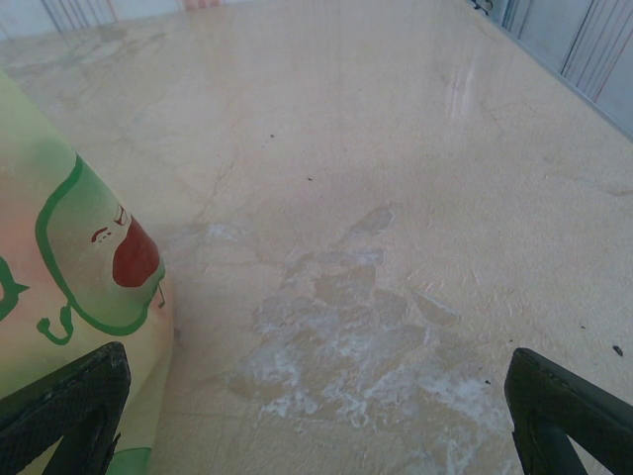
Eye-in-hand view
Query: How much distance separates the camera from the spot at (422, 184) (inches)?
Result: Approximately 8.4 inches.
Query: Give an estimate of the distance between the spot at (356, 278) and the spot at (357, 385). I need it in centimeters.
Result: Somewhere around 4.8 centimeters.
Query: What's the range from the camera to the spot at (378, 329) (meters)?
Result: I'd estimate 0.164 meters.
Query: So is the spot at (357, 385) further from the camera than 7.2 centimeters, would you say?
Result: yes
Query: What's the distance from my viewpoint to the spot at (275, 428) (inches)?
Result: The depth is 5.6 inches.
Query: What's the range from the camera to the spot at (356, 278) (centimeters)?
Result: It's about 18.0 centimeters away.
